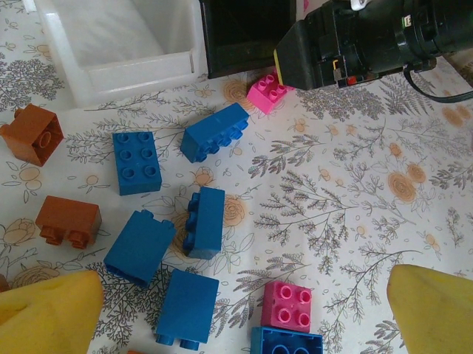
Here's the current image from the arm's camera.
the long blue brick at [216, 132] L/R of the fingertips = left
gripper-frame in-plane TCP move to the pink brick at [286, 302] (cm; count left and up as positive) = -3.3, -10.4
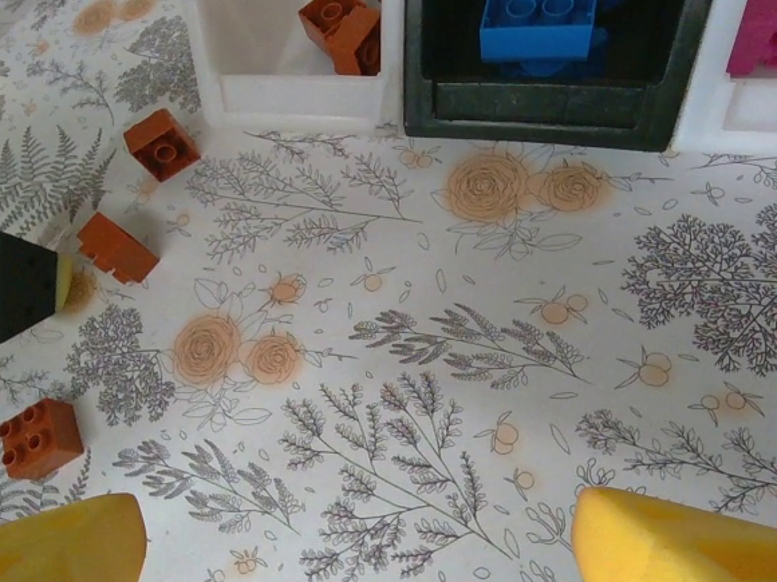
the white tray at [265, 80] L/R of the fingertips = left
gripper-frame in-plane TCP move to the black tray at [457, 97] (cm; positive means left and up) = -5.0, +6.2
